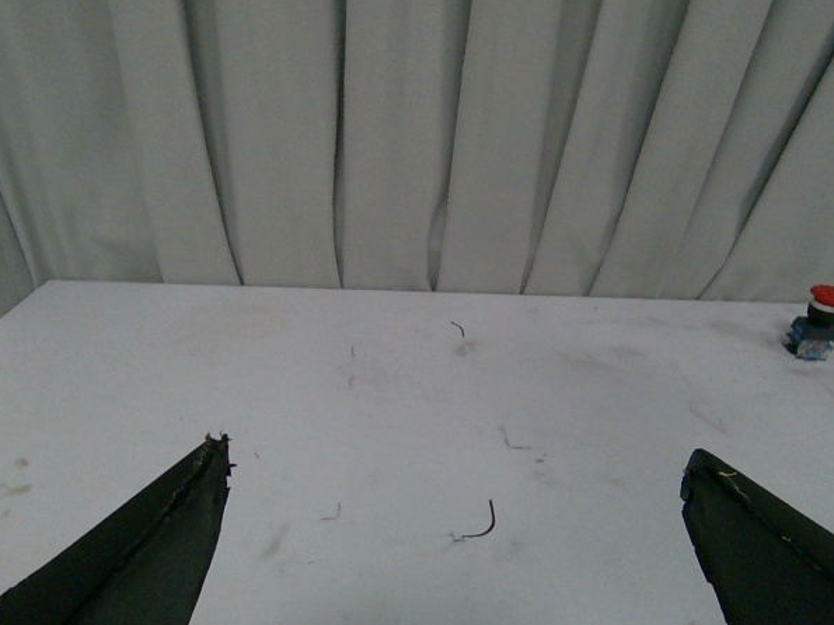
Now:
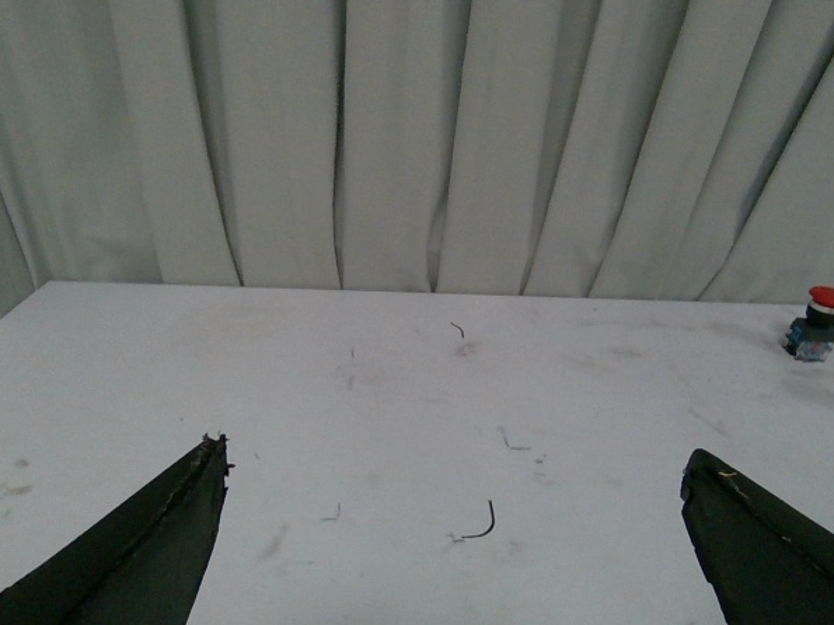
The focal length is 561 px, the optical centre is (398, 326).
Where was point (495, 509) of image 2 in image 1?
[495, 508]
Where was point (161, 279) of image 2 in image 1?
[161, 278]
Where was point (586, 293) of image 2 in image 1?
[587, 292]
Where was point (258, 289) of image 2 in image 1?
[258, 288]
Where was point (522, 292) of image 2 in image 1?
[522, 291]
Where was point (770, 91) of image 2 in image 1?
[771, 89]
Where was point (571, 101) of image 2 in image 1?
[571, 99]
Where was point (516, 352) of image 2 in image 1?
[517, 351]
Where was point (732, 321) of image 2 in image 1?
[733, 320]
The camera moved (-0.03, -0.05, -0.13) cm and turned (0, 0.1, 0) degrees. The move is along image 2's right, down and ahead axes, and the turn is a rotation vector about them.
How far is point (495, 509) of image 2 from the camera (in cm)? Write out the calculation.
Match in image 1: (495, 508)
Lens distortion: small
With the camera's turn undone = (495, 508) rotated by (0, -0.1, 0) degrees = (494, 508)
Shift in x = 494 - 495 = -1 px, too small to triangulate
Depth ≈ 41.7 cm
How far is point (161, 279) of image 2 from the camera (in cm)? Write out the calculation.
Match in image 1: (161, 278)
Lens distortion: small
With the camera's turn undone = (161, 278) rotated by (0, -0.1, 0) degrees = (160, 278)
Shift in x = 160 - 161 = -1 px, too small to triangulate
Depth ≈ 69.3 cm
